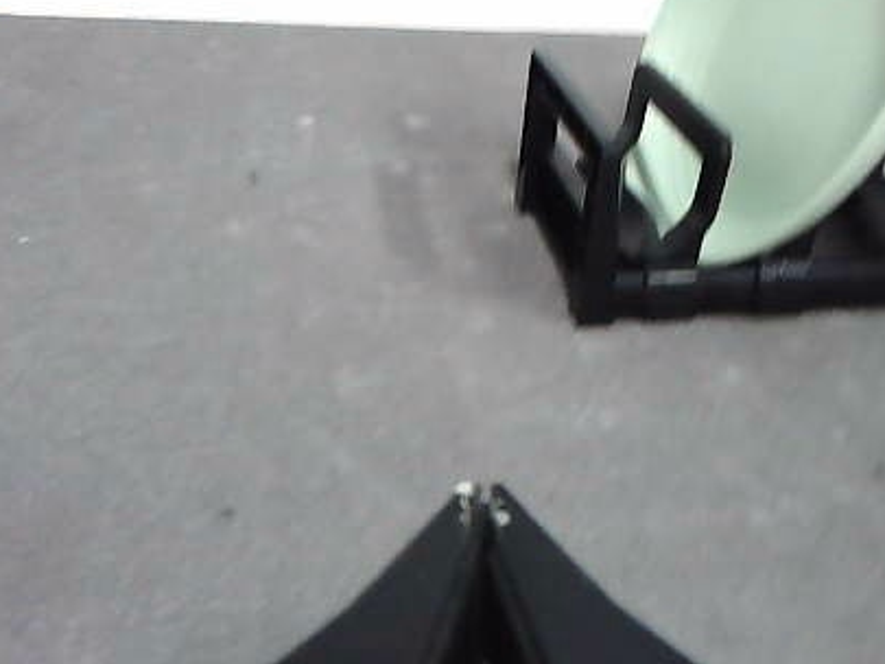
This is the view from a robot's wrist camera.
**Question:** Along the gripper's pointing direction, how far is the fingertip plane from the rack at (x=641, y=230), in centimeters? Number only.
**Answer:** 29.8

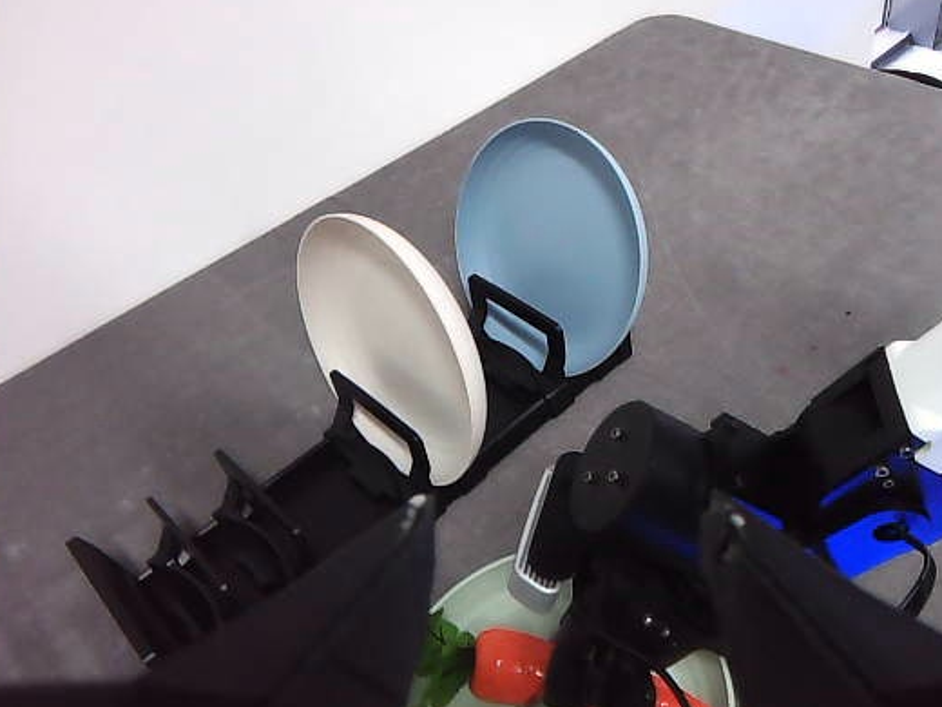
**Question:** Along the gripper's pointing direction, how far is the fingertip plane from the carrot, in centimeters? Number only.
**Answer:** 26.9

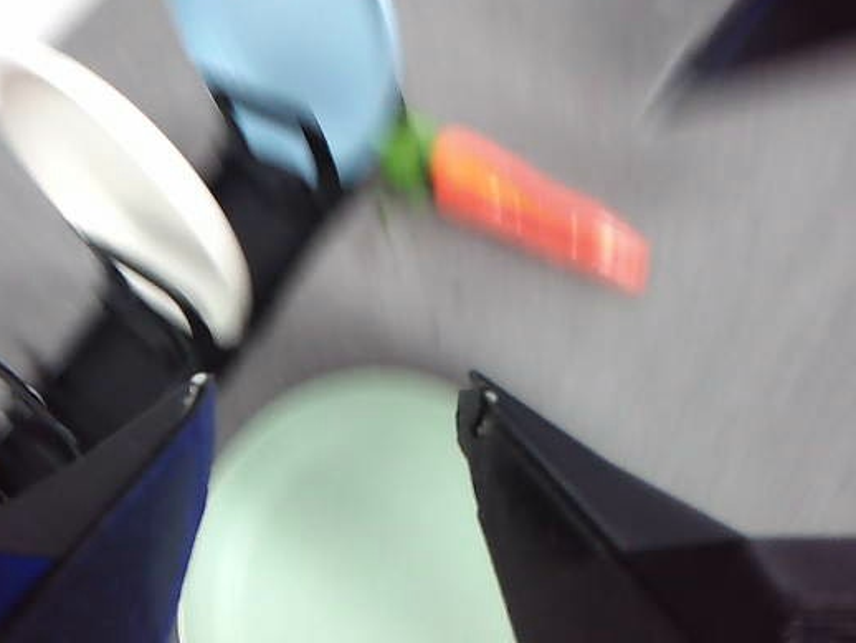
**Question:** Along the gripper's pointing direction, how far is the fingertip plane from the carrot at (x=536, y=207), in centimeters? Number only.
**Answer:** 34.0

